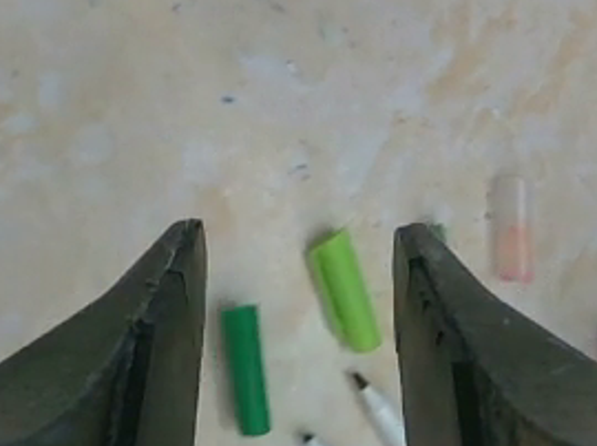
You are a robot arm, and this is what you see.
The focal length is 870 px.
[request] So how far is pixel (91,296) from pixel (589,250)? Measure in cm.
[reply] 19.3 centimetres
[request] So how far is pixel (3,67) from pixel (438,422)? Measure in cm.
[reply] 21.2 centimetres
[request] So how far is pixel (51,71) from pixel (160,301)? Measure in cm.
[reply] 18.3 centimetres
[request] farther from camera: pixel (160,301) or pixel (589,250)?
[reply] pixel (589,250)
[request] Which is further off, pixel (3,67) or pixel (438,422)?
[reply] pixel (3,67)
